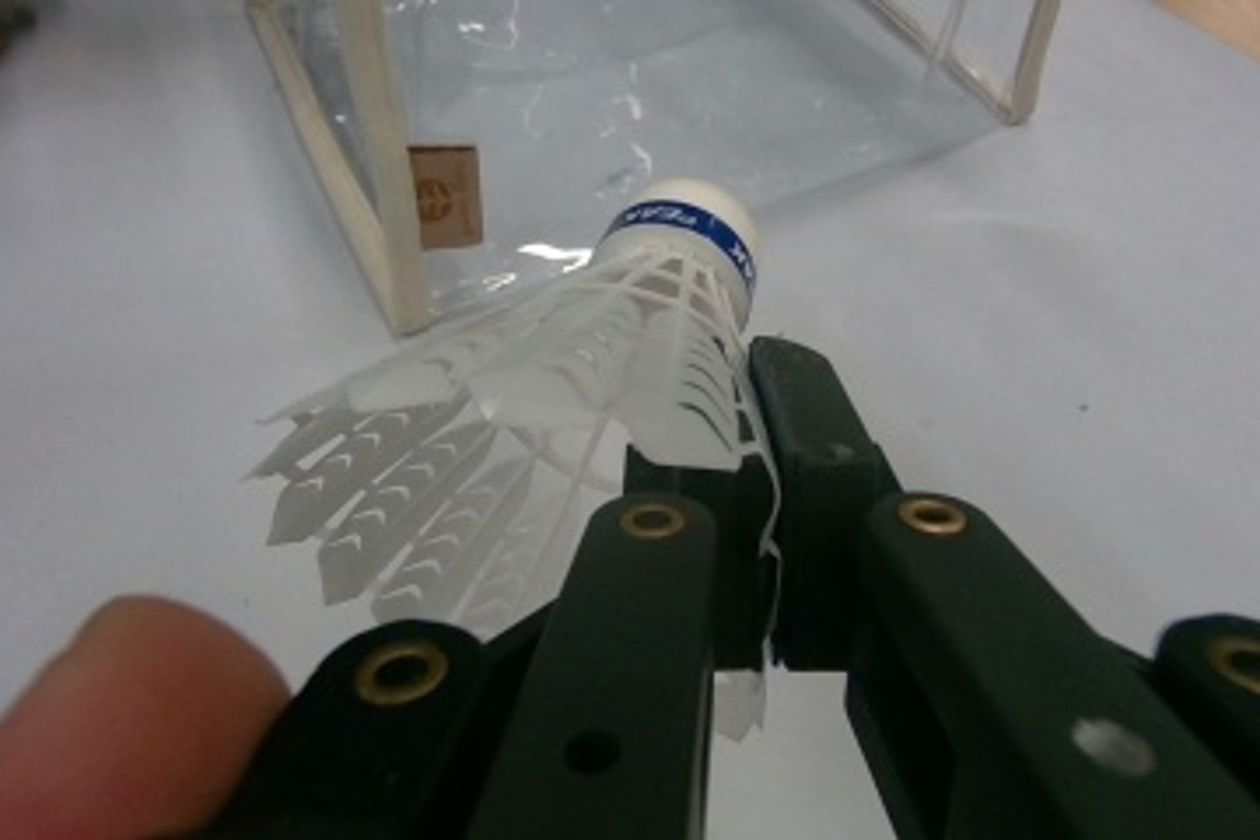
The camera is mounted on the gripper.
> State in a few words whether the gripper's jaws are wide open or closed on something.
closed on something
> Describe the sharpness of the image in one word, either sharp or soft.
soft
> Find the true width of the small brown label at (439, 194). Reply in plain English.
In reality, the small brown label at (439, 194) is 1.6 cm wide.
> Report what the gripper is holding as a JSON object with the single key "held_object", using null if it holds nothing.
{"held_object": "shuttlecock"}
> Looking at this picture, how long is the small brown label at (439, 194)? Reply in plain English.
In the real world, the longest dimension of the small brown label at (439, 194) is about 2.9 cm.
